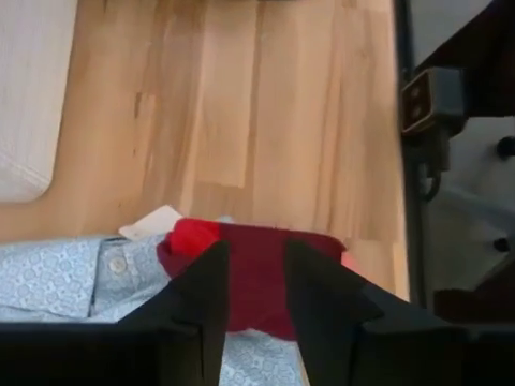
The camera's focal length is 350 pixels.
If the robot picked up the patterned garment at (29, 282), it would carry it to the white tag by moving it to the right in the frame.
the on-screen vertical direction for getting the patterned garment at (29, 282) to the white tag is up
